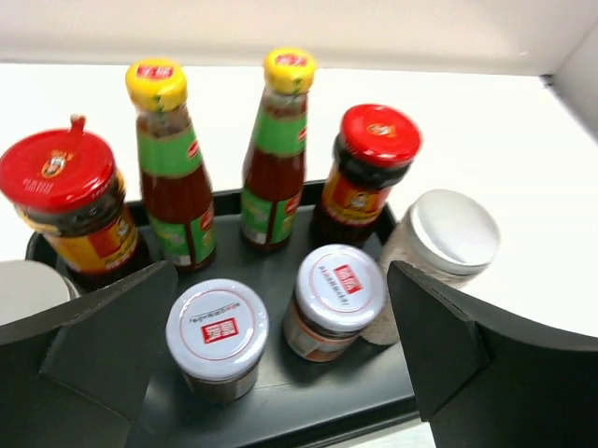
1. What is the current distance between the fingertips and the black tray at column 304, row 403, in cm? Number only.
18.7
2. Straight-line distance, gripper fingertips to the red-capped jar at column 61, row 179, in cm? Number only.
15.5
